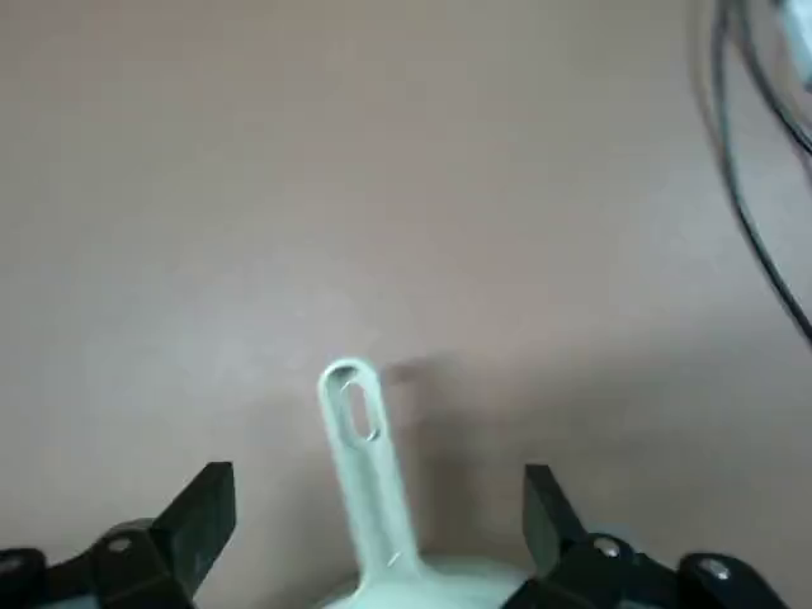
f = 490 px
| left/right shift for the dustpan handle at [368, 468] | 17 mm to the left |
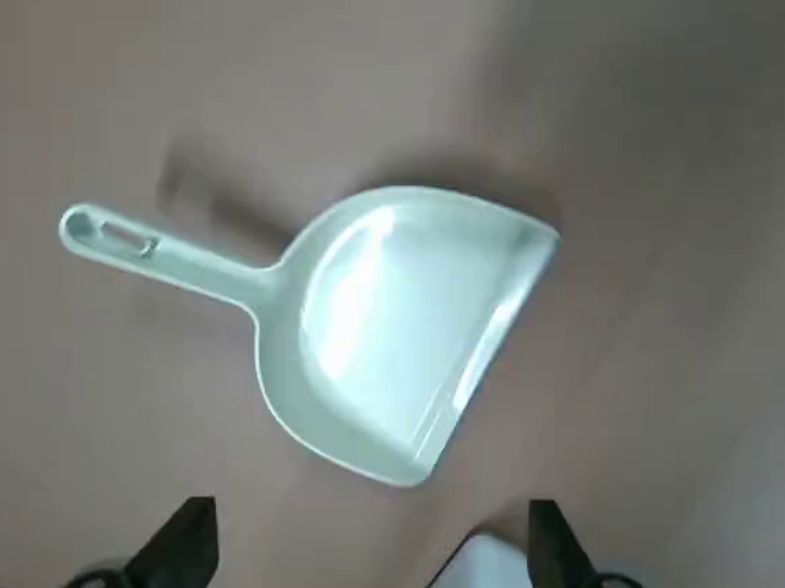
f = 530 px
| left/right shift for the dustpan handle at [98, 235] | 188 mm to the left |
